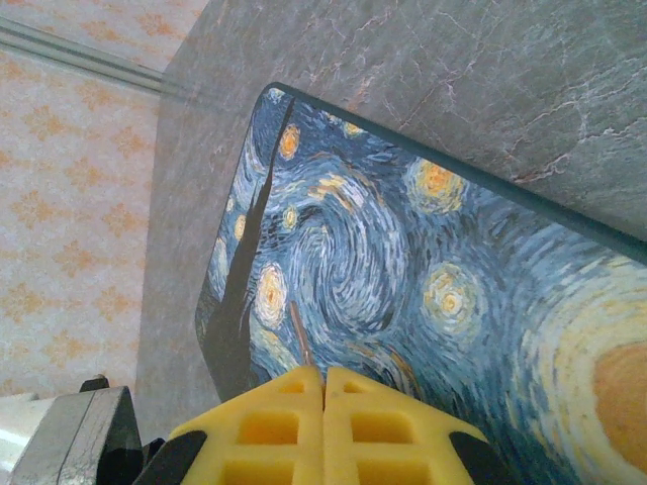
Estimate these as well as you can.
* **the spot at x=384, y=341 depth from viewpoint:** 10 cm
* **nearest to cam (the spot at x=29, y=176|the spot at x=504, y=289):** the spot at x=504, y=289
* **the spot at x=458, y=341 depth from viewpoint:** 9 cm
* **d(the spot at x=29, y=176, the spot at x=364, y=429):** 73 cm
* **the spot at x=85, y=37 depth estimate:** 62 cm
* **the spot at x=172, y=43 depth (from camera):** 63 cm
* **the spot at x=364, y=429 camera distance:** 7 cm
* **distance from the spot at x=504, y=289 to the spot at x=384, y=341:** 3 cm
